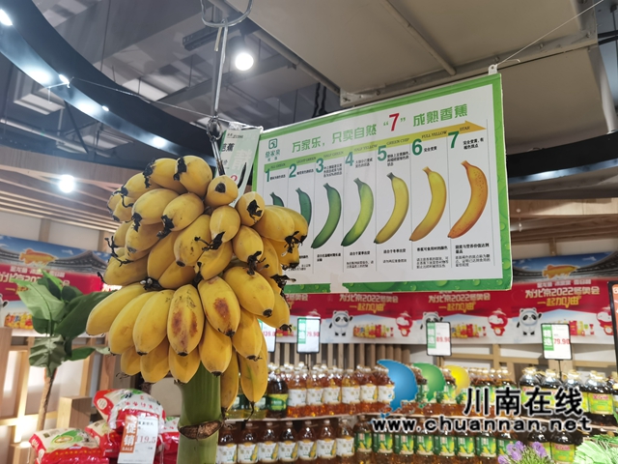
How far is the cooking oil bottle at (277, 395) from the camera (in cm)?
321.0
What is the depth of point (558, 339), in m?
3.213
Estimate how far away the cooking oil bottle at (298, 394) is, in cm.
323.0
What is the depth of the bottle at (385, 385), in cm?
363.1
